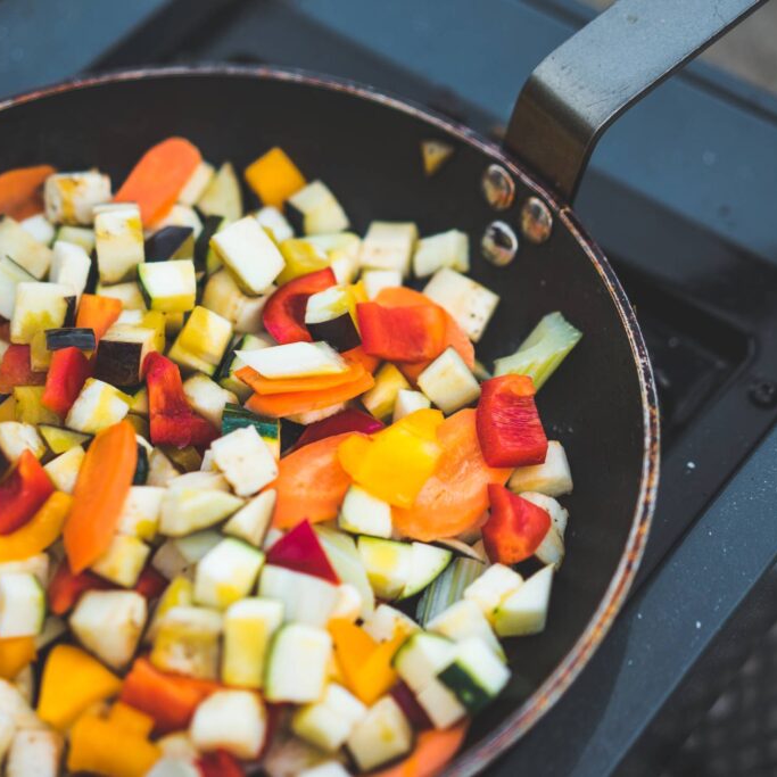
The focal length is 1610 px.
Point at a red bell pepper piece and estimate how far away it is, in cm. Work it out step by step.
Position in the image: (172, 407)
Edge pixels: (148, 355), (198, 448)
Span in the image = sqrt((198 - 148)**2 + (448 - 355)**2) = 106 px
Real span ~ 3.4 cm
Depth = focal length * real span / span in the image = 1610 * 3.4 / 106 = 51.6 cm
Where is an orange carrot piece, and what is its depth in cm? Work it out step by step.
Position in the image: (100, 495)
Edge pixels: (75, 571), (123, 421)
Span in the image = sqrt((123 - 75)**2 + (571 - 421)**2) = 157 px
Real span ~ 4.6 cm
Depth = focal length * real span / span in the image = 1610 * 4.6 / 157 = 47.2 cm
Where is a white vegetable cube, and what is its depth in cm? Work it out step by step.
Position in the image: (248, 639)
Edge pixels: (237, 685), (261, 598)
Span in the image = sqrt((261 - 237)**2 + (685 - 598)**2) = 90 px
Real span ~ 2.5 cm
Depth = focal length * real span / span in the image = 1610 * 2.5 / 90 = 44.7 cm
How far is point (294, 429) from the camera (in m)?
0.532
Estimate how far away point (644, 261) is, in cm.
58.9
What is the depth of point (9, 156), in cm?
56.9
